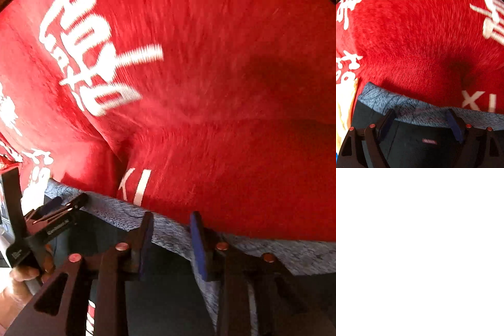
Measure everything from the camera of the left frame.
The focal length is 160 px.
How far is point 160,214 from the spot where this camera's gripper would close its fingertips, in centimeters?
4.1

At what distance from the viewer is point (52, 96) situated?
17.0 centimetres

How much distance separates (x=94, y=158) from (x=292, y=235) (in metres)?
0.329

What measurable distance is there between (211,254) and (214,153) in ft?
0.376

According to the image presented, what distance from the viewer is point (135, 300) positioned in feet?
0.483

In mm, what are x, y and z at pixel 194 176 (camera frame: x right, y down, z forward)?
(29, 9, 172)

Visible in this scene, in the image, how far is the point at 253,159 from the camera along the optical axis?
0.459ft

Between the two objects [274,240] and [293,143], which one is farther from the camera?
[293,143]

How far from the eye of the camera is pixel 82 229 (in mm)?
225

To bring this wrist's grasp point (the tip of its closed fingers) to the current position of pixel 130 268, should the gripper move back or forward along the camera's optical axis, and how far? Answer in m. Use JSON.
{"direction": "back", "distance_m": 0.062}

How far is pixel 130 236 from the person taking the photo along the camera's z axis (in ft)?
0.292

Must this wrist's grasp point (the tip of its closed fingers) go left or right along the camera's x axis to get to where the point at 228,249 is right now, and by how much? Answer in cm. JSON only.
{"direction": "right", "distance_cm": 2.8}

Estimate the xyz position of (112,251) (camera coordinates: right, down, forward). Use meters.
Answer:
(-0.030, 0.044, 0.073)

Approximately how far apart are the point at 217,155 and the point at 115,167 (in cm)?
17.8

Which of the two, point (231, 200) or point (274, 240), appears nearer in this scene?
point (274, 240)

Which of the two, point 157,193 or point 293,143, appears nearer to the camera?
point 293,143

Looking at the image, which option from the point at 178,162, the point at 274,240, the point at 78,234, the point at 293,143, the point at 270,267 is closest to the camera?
the point at 270,267

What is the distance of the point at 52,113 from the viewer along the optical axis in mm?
195

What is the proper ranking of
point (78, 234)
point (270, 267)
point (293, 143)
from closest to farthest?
point (270, 267) → point (293, 143) → point (78, 234)

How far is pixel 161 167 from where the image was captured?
7.92 inches

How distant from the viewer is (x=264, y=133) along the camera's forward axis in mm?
134

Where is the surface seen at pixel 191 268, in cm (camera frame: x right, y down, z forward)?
(2.2, 9.3, 12.7)

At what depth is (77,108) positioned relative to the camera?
0.189 m

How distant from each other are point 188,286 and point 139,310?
8.8cm

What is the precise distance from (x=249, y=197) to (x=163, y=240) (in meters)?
0.092

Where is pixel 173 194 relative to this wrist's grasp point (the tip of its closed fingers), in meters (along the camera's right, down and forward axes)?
(0.002, -0.012, 0.053)

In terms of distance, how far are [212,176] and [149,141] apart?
100mm
